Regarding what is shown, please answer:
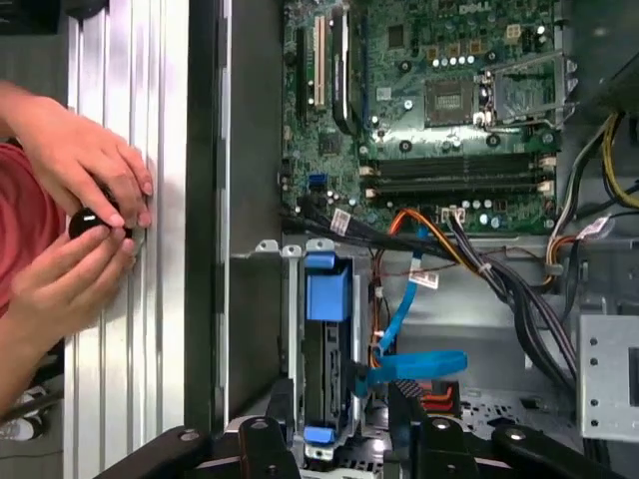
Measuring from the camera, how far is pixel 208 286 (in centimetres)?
23.9

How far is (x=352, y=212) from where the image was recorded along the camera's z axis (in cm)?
37.6

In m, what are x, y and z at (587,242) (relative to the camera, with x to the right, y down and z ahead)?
(0.177, -0.001, 0.257)

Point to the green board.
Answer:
(449, 100)

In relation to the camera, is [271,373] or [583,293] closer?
[583,293]

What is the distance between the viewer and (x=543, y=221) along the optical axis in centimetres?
33.3

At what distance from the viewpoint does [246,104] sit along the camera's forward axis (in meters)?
0.29

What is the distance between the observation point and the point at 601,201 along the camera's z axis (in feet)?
1.08

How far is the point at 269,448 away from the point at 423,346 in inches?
11.90

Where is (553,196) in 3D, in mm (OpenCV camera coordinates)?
(199, -40, 331)

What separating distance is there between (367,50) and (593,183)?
0.761ft

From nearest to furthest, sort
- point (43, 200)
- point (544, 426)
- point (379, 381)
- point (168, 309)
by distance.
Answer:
point (379, 381) < point (544, 426) < point (168, 309) < point (43, 200)

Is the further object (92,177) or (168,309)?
(168,309)

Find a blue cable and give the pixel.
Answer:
(409, 364)

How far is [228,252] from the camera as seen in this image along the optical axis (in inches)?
9.61

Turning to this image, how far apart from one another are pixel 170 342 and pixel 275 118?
0.898 ft

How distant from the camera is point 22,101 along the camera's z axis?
43.7 centimetres

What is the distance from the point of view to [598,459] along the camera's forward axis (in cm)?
21.1

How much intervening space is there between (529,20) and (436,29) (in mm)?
77
